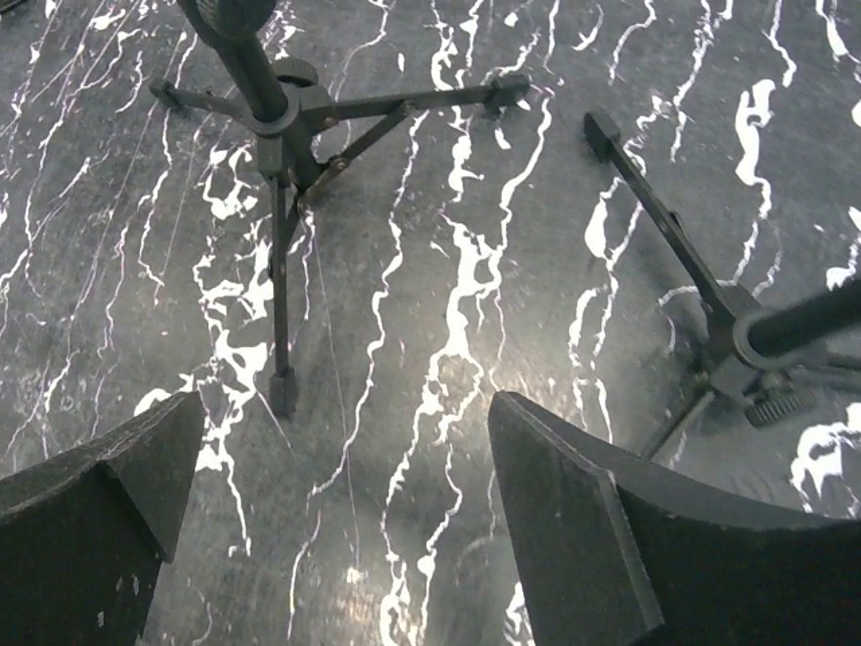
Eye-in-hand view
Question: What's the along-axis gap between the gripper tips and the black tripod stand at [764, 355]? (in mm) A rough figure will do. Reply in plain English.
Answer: About 36 mm along the axis.

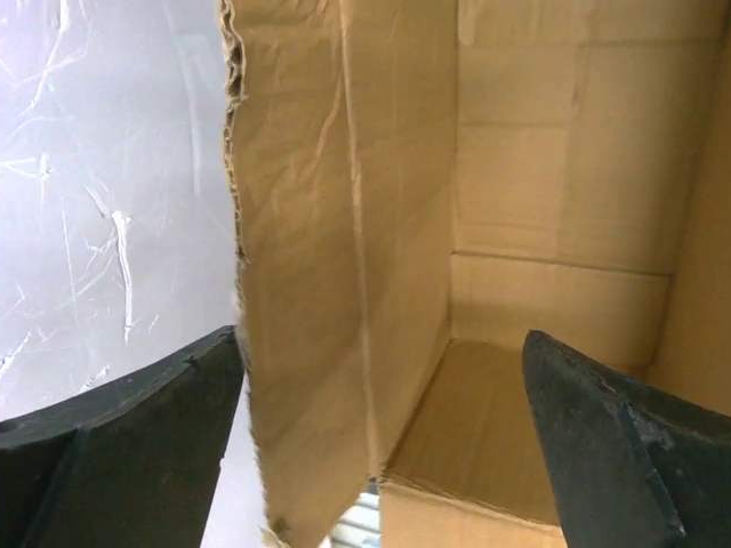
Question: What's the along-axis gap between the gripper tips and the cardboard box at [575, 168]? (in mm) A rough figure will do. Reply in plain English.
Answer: About 137 mm along the axis.

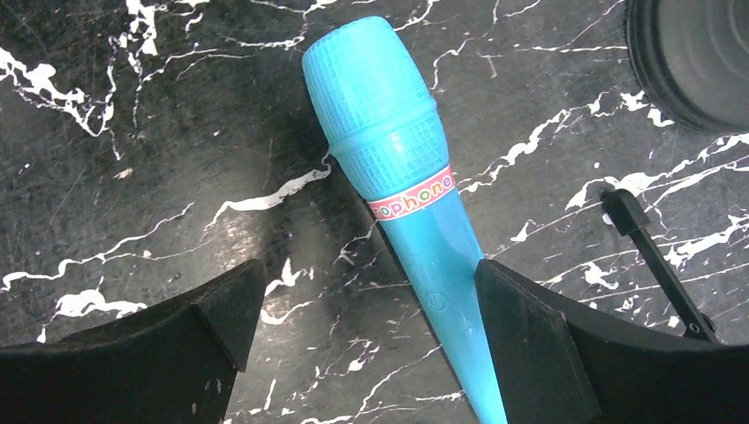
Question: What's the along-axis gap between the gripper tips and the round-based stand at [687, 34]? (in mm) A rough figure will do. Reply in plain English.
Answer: About 86 mm along the axis.

